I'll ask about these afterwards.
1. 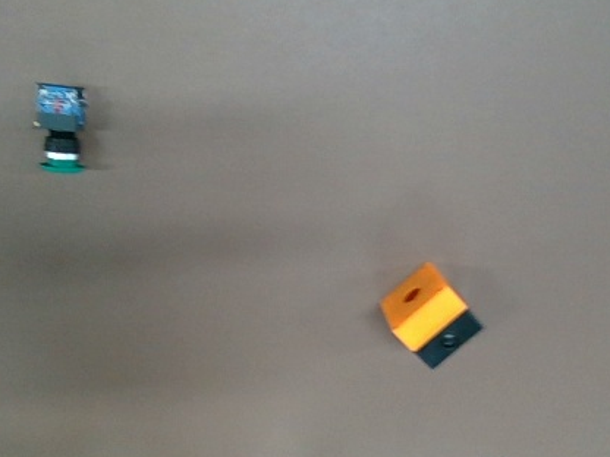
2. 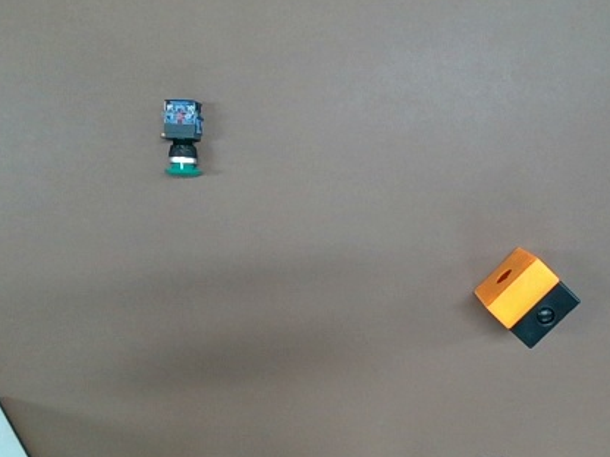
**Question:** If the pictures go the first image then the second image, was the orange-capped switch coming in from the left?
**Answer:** Yes.

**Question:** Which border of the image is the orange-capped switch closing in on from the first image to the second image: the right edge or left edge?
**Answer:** Right edge.

